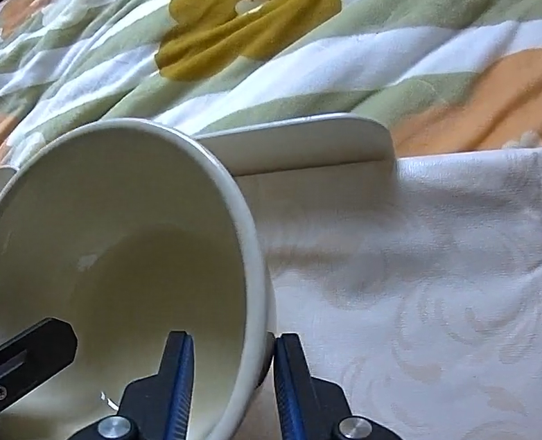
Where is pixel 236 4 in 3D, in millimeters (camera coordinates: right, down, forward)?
(-41, -293, 525)

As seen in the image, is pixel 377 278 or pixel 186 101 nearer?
pixel 377 278

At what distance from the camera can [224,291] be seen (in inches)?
5.38

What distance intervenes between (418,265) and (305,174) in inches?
2.43

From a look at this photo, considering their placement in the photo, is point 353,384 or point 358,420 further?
point 353,384

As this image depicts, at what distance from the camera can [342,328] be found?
162 mm

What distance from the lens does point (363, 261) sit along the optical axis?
0.166m

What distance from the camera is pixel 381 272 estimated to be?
16.3cm

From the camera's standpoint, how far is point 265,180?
0.622 ft

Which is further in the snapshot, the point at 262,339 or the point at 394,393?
the point at 394,393

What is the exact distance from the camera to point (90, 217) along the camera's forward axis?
144 millimetres

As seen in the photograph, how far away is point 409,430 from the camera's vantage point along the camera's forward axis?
0.139 metres

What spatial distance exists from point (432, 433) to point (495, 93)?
33.0 centimetres

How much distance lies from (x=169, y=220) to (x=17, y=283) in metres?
0.064

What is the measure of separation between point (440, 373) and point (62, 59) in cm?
78.2

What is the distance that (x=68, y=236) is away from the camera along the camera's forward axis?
0.145 meters

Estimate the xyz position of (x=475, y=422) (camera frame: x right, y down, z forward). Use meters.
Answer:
(0.077, 0.073, 0.131)
